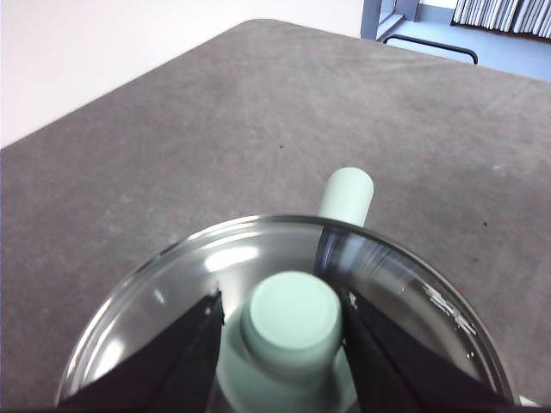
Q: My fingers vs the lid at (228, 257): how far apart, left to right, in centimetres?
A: 2.7cm left
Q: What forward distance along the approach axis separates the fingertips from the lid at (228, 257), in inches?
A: approx. 2.5in
